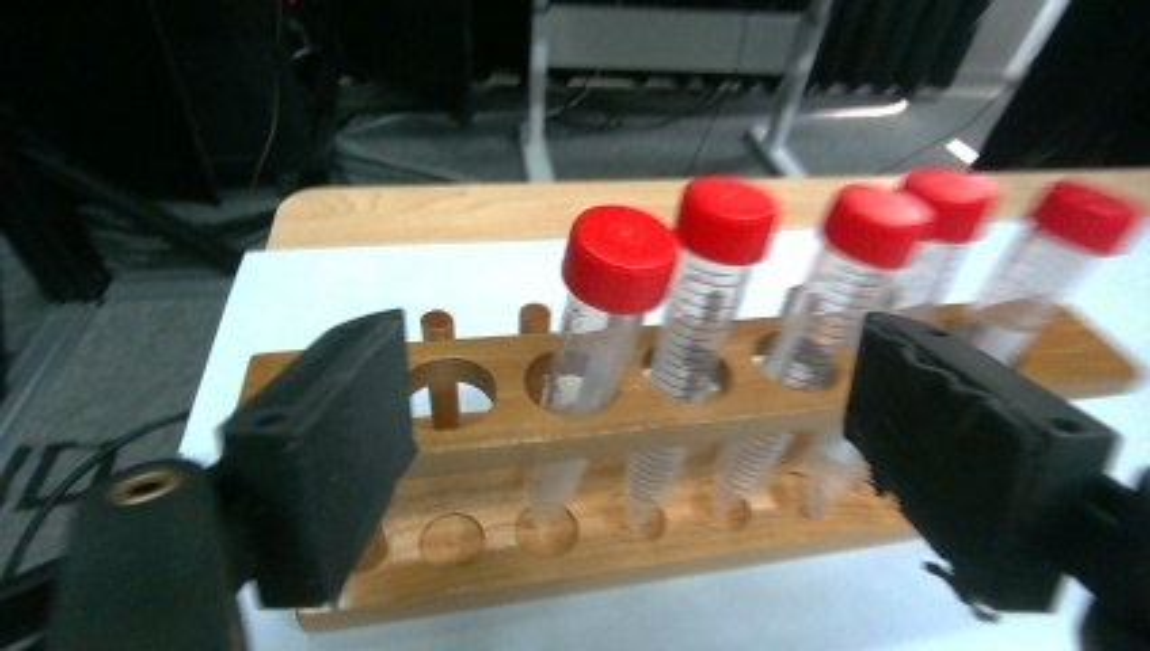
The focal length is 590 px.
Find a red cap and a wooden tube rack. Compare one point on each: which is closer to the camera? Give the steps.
Red cap: pixel (619, 256), depth ≈ 10.5 cm
Wooden tube rack: pixel (457, 554), depth ≈ 18.3 cm
Depths: 10.5 < 18.3
Closer to the camera: red cap
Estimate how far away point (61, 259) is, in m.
1.058
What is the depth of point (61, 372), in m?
1.012
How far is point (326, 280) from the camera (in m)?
0.292
